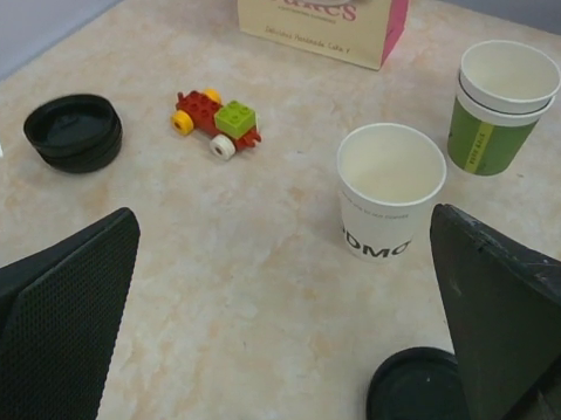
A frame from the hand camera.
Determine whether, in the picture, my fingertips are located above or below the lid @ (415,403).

above

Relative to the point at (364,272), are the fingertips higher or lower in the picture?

higher

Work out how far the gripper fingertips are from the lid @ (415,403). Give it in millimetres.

303

